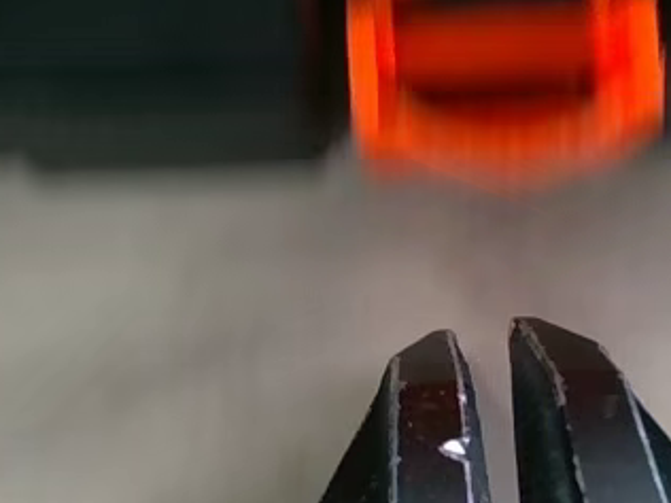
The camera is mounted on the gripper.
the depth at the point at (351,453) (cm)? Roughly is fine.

7 cm

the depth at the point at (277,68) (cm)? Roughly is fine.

10 cm

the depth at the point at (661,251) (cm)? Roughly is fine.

11 cm

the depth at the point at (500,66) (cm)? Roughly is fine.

9 cm

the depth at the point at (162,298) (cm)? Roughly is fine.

11 cm

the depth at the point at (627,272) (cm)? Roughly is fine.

11 cm

